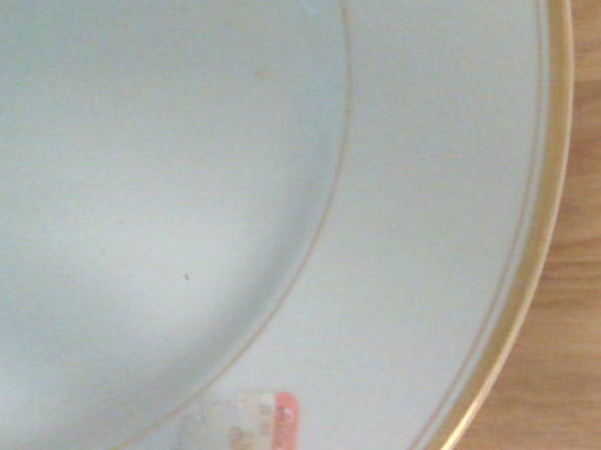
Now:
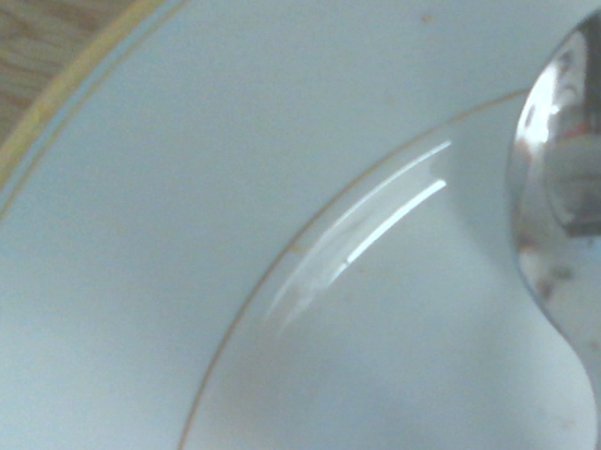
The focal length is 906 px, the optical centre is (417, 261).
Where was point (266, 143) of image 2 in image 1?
out of view
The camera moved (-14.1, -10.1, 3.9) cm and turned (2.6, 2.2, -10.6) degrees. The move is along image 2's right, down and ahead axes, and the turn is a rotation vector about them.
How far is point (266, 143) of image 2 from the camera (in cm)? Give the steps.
Match in image 1: out of view, so can't triangulate
Depth ~ 14.4 cm
